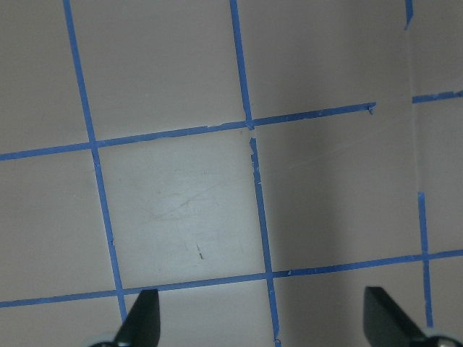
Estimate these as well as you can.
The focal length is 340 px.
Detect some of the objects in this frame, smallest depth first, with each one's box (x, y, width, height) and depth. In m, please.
- blue tape: [412, 90, 51, 13], 0.481 m
- blue tape: [254, 103, 122, 23], 0.486 m
- blue tape: [229, 0, 25, 130], 0.489 m
- blue tape: [418, 192, 15, 135], 0.505 m
- blue tape: [0, 142, 91, 19], 0.508 m
- blue tape: [124, 273, 142, 22], 0.526 m
- blue tape: [0, 291, 116, 17], 0.539 m

